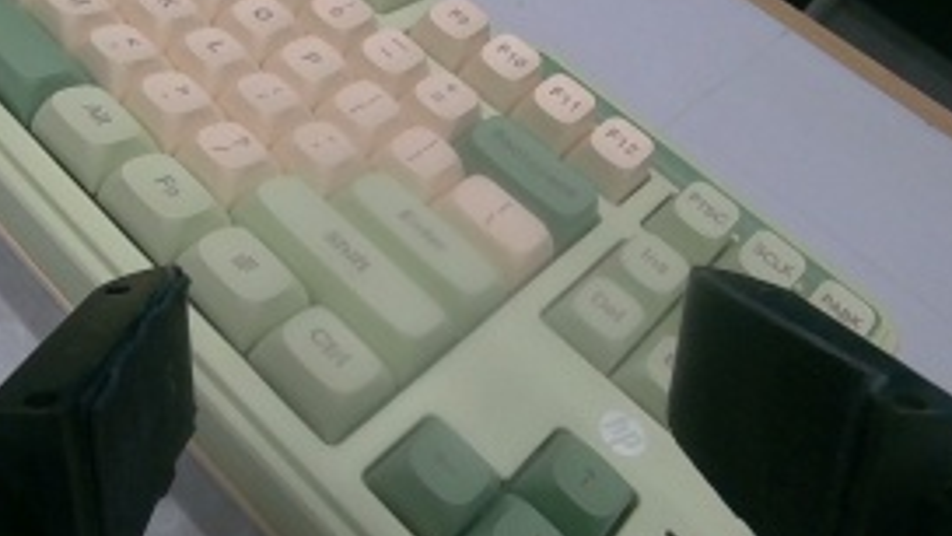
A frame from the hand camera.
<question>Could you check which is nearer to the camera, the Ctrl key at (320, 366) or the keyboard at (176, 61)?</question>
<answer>The Ctrl key is closer to the camera.</answer>
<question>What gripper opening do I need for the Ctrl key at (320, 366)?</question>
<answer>Looks like 2.2 centimetres.</answer>
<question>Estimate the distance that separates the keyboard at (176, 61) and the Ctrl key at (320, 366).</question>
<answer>Close to 8.9 centimetres.</answer>
